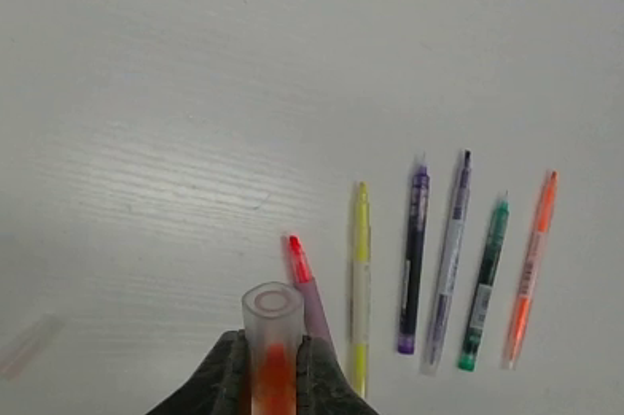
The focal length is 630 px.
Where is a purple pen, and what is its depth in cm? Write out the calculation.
Pixel: (421, 182)
Edge pixels: (404, 353), (422, 160)
Apparent size = sqrt((422 - 404)**2 + (353 - 160)**2) = 194 px
Actual size ~ 11.7 cm
Distance = focal length * actual size / apparent size = 630 * 11.7 / 194 = 38.0 cm
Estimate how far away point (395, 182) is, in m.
0.369
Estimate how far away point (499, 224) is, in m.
0.415
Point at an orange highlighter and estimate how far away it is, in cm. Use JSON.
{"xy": [273, 306], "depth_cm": 13.2}
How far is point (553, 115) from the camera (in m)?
0.437
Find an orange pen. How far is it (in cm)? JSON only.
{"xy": [524, 298], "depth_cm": 43.7}
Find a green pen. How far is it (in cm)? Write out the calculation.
Pixel: (499, 218)
Edge pixels: (464, 370), (505, 193)
Apparent size = sqrt((505 - 464)**2 + (370 - 193)**2) = 182 px
Actual size ~ 12.2 cm
Distance = focal length * actual size / apparent size = 630 * 12.2 / 182 = 42.2 cm
